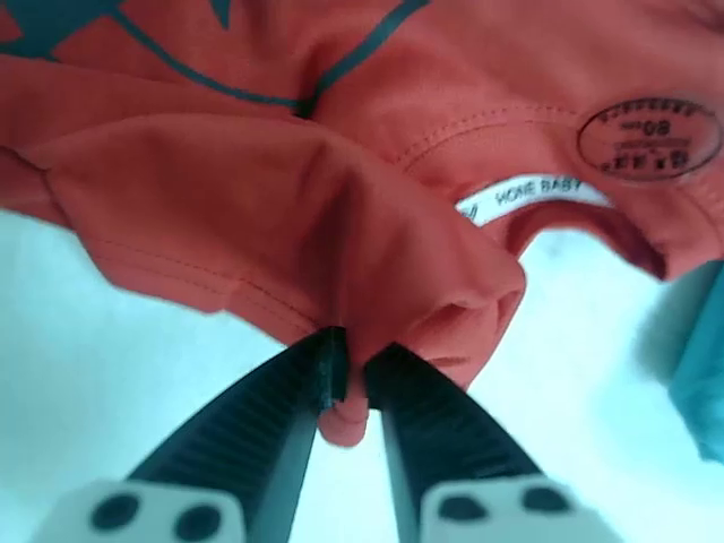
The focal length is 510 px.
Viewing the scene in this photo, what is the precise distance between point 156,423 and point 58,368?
1.50 inches

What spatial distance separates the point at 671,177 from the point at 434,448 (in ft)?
0.343

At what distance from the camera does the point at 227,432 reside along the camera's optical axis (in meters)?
0.094

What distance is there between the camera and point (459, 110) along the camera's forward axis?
0.457 ft

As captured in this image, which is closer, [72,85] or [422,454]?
[422,454]

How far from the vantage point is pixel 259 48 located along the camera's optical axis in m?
0.140

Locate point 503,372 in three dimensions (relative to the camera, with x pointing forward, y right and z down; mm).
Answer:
(175, 45, 35)

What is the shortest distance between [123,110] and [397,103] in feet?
0.250

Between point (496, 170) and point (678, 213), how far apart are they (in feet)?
0.169

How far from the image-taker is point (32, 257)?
0.542ft

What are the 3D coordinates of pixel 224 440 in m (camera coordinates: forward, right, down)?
(0.092, -0.027, 0.030)

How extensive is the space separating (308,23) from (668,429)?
0.177 m

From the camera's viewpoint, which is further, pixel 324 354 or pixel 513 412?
pixel 513 412

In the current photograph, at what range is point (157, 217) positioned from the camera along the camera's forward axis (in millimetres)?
149

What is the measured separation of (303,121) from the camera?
143mm

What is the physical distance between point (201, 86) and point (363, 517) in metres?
0.158

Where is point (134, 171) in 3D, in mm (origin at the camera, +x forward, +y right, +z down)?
(145, -68, -28)

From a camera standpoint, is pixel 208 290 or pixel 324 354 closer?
pixel 324 354

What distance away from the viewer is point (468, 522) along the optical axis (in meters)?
0.071

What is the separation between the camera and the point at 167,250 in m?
0.151

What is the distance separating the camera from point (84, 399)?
0.179 metres

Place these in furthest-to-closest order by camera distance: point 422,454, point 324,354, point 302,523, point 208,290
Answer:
point 302,523, point 208,290, point 324,354, point 422,454

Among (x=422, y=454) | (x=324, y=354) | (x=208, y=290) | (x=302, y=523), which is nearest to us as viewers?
(x=422, y=454)
